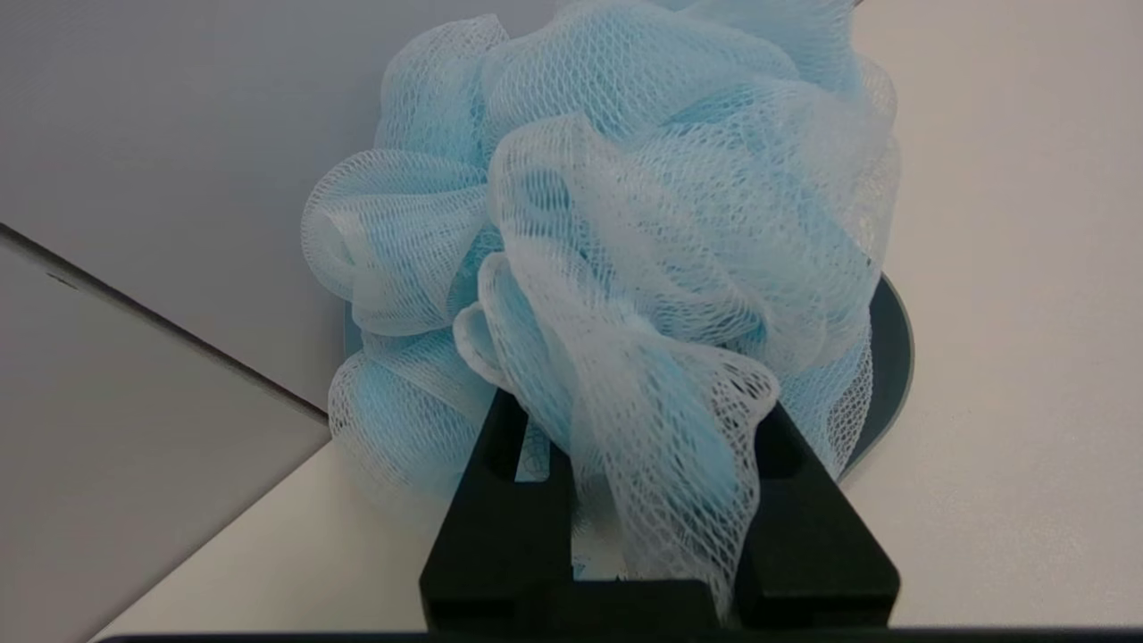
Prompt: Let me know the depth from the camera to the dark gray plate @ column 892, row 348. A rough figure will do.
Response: roughly 19 cm

